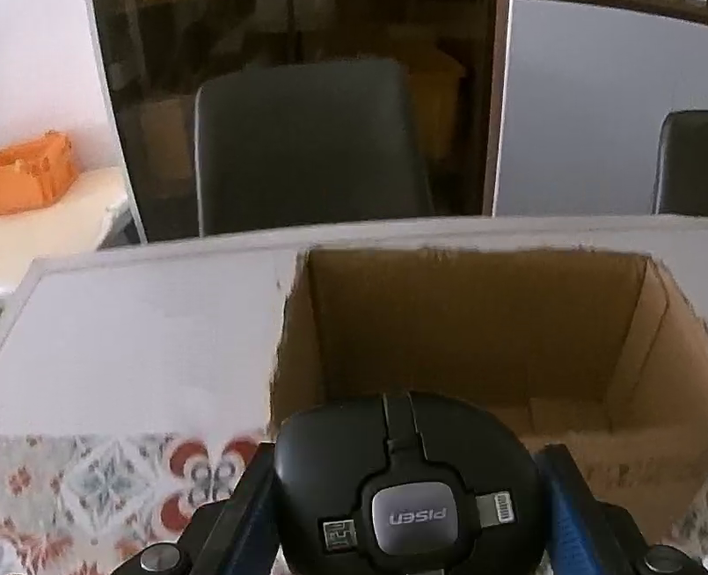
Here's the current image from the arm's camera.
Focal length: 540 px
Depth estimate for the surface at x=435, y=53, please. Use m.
1.140 m

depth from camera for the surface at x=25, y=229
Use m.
1.266 m

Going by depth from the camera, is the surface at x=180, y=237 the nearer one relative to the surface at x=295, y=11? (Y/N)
N

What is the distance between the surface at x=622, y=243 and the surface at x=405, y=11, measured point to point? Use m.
0.758 m

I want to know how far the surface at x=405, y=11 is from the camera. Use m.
1.074 m

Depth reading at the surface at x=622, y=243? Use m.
0.602 m

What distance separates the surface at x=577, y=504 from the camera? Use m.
0.083 m

